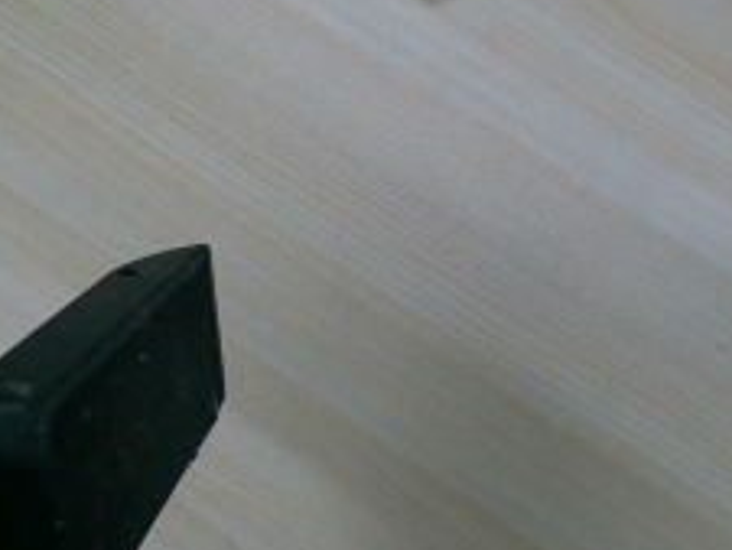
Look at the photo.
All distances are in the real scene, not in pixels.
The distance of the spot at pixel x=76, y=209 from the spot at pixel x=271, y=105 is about 5.4 centimeters.
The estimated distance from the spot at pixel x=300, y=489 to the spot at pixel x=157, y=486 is 8.7 centimeters.
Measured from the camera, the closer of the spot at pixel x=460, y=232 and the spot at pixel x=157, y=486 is the spot at pixel x=157, y=486.
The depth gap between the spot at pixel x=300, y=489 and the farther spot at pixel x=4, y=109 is 2.6 centimeters.
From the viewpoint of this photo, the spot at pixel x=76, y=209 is 18.5 centimeters away.
